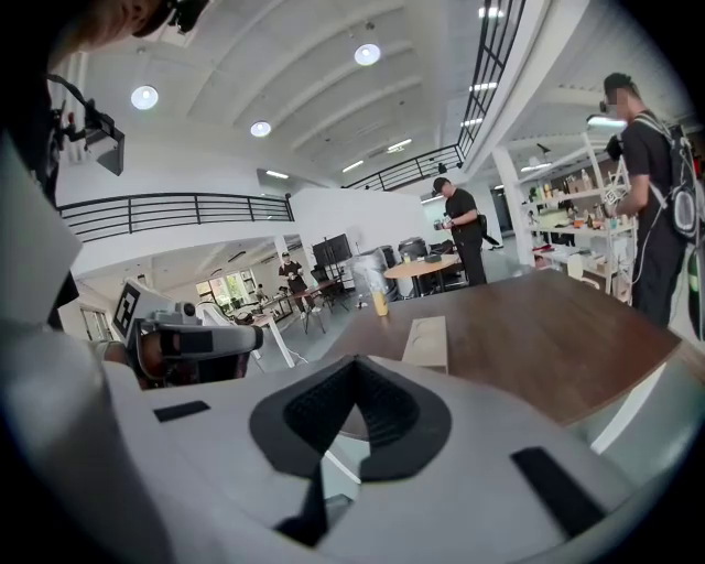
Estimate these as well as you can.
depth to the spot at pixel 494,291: 67.6 centimeters
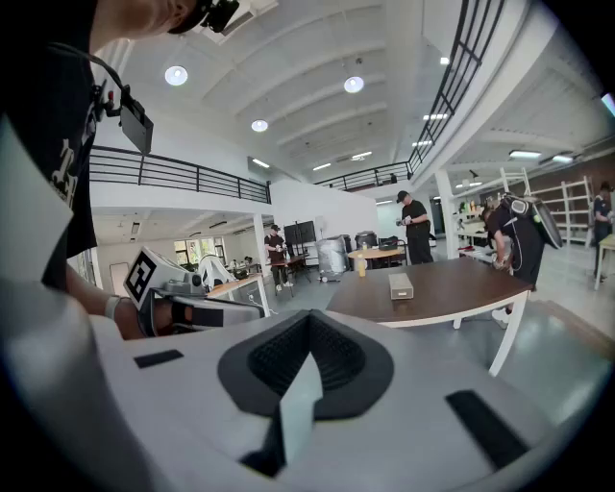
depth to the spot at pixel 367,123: 495.0 centimeters
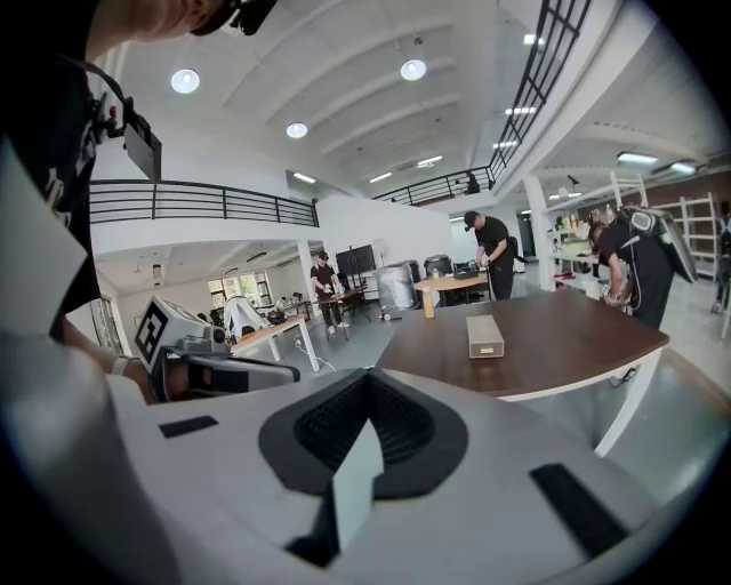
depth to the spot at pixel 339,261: 488.2 centimeters
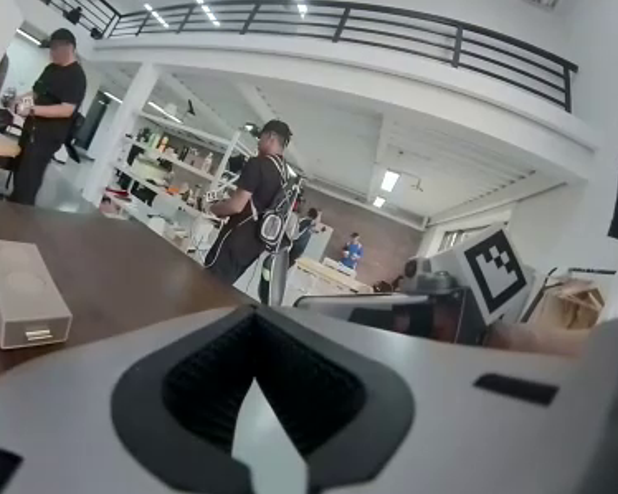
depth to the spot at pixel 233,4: 227.6 centimeters
